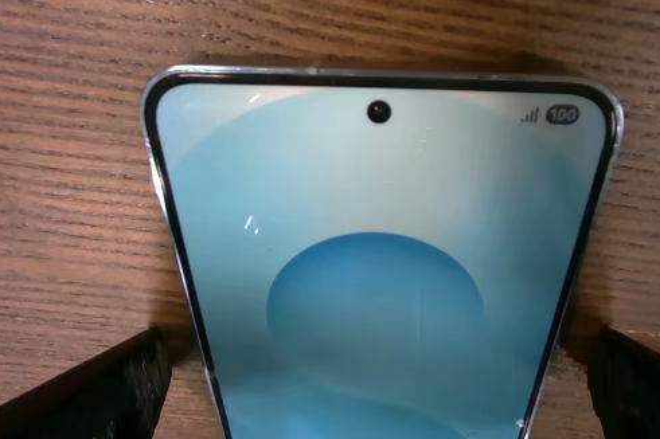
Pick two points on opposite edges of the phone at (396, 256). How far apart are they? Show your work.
Actual size ≈ 7.3 cm
Endpoints: (176, 251), (580, 261)
Size in the image = √((580 − 176)² + (261 − 251)²) = 404 px
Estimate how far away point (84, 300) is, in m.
0.09
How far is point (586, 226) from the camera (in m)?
0.08
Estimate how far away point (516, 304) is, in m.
0.08
